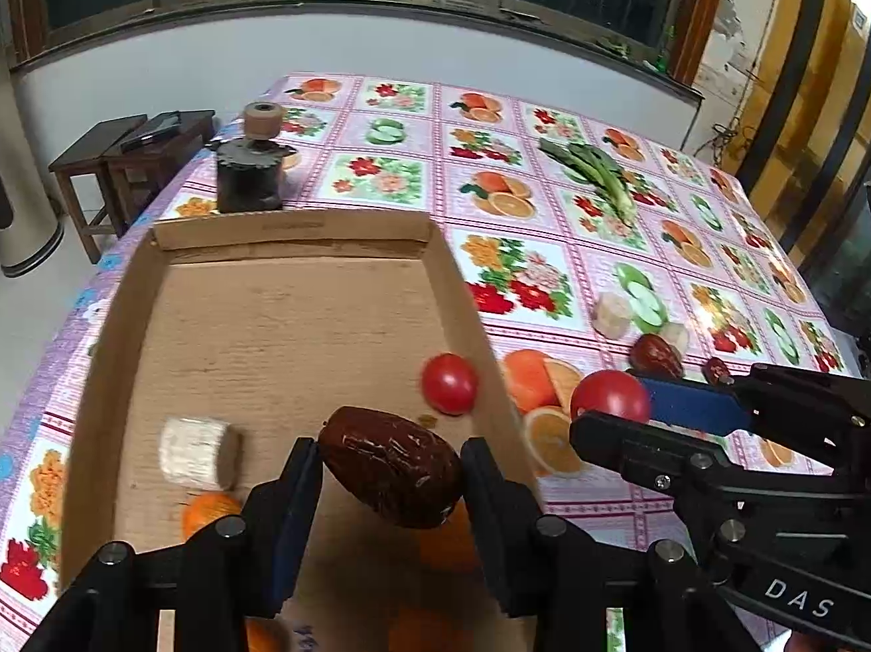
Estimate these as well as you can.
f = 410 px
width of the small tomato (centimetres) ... 3.1
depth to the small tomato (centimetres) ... 20.6
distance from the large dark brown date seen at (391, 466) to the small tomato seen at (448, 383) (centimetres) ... 10.6
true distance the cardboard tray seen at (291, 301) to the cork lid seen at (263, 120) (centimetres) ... 14.4
